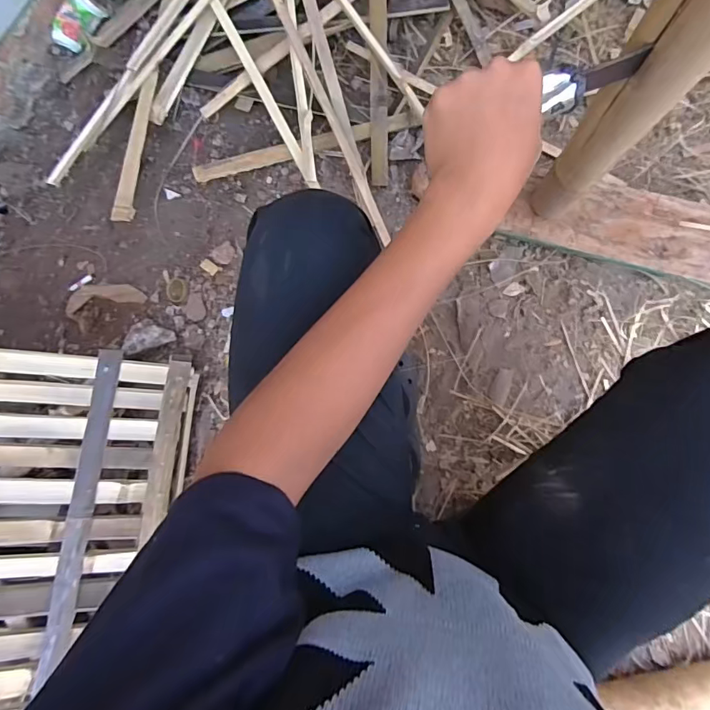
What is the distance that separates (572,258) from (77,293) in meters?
0.818

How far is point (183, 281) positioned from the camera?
2.547ft

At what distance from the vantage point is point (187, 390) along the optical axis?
0.756m

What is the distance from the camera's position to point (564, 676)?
1.048ft

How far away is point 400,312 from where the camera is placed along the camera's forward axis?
29.9cm

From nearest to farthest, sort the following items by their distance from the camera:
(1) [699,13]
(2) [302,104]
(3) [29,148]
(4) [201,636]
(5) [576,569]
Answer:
(4) [201,636]
(1) [699,13]
(5) [576,569]
(2) [302,104]
(3) [29,148]

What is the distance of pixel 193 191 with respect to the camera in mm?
805

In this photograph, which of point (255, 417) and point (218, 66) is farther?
point (218, 66)

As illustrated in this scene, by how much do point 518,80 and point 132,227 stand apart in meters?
0.719

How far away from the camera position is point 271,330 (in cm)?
36.1

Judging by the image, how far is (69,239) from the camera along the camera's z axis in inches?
32.01

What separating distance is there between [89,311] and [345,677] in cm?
73.4

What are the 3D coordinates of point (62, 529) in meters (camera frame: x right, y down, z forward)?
(-0.408, 0.237, 0.703)

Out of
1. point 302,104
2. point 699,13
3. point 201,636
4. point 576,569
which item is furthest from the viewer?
point 302,104

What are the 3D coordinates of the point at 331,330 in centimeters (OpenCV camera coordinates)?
(-1.4, -1.9, 30.7)

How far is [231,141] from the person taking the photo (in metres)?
0.785

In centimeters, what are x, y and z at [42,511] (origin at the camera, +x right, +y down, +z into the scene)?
(-45.7, 22.3, 73.5)

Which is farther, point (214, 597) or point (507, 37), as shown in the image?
point (507, 37)

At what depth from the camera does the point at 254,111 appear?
0.765m

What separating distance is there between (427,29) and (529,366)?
61.1 cm

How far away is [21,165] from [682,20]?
99.3 cm

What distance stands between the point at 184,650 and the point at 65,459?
0.607 meters

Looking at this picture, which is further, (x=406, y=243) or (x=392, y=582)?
(x=392, y=582)
